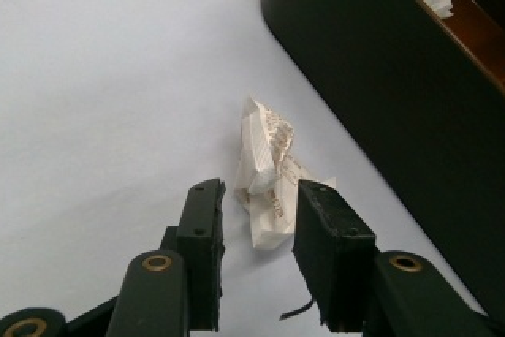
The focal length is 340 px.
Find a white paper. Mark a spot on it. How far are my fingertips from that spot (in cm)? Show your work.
Where the fingertips would meet: pixel (259, 212), depth ≈ 11.4 cm
White paper: pixel (269, 171), depth ≈ 10.1 cm
Forward = object depth - fingertip depth = 10.1 - 11.4 = -1.3 cm
Right of the fingertips ≈ 0.2 cm
Down from the fingertips ≈ -1.3 cm
Total distance = √(forward² + right² + down²) = √((-1.3)² + 0.2² + (-1.3)²) = 1.8 cm
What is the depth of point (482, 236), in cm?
12.0
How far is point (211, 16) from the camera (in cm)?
17.1
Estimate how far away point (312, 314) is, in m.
0.129
